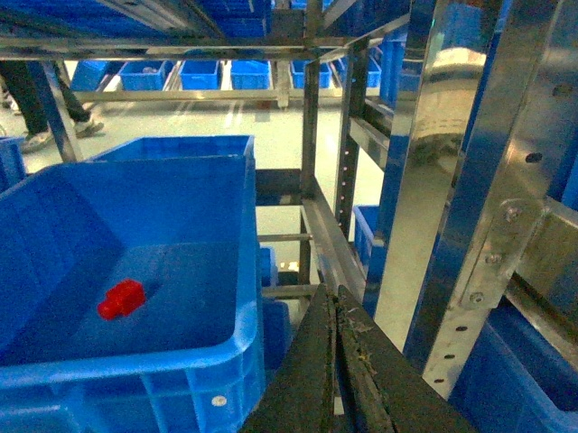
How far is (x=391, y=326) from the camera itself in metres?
0.335

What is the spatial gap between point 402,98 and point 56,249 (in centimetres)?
56.4

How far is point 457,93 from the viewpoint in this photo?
0.685ft

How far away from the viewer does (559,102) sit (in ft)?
0.818

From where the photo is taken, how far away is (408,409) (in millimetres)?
61

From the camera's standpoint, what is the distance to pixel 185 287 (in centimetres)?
56.3

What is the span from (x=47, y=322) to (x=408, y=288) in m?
0.482

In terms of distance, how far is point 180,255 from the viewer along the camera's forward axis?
0.638 meters

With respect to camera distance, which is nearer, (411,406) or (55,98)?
(411,406)

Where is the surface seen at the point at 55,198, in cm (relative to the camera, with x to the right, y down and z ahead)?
(-37.0, -4.2, 56.4)

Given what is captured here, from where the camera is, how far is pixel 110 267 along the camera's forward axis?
61.0cm

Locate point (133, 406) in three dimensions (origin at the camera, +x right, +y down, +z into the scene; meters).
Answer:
(-0.103, 0.117, 0.234)

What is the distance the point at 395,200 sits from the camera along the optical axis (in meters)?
0.258

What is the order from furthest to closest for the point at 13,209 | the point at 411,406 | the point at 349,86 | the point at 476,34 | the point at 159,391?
the point at 349,86, the point at 13,209, the point at 159,391, the point at 476,34, the point at 411,406

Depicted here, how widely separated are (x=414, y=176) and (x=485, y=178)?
9.2 cm

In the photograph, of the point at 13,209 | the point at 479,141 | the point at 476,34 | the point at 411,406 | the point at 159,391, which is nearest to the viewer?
the point at 411,406

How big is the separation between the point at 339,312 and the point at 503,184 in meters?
0.263

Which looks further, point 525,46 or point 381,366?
point 525,46

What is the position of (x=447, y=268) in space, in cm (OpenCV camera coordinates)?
(15.6, 4.3, 36.4)

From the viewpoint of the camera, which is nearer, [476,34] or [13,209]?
[476,34]

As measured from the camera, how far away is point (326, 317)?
83 millimetres

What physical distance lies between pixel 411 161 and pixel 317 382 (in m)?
0.196

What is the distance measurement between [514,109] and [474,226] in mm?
103
